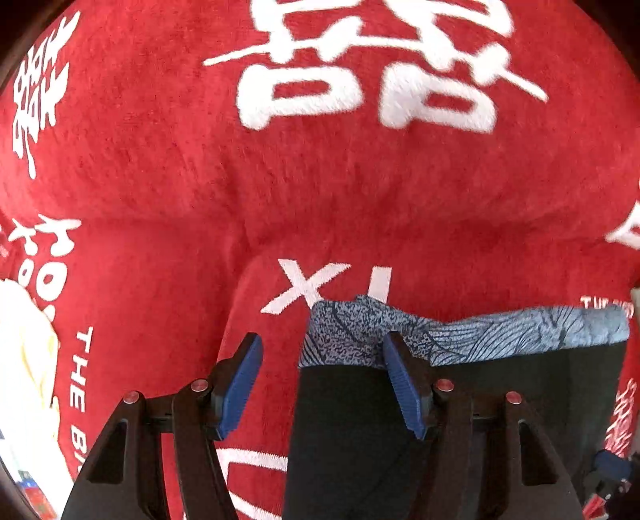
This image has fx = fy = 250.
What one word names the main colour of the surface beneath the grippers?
Red
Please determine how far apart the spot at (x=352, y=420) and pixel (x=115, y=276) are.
Straight line: 287 mm.
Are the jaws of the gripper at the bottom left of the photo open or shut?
They look open.
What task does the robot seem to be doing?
It seems to be handling or folding a dark piece of fabric.
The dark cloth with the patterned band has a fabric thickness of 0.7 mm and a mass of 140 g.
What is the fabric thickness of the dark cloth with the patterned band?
The dark cloth's fabric is 0.7 mm thick.
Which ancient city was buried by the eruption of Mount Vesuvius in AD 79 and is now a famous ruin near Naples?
The city was Pompeii.
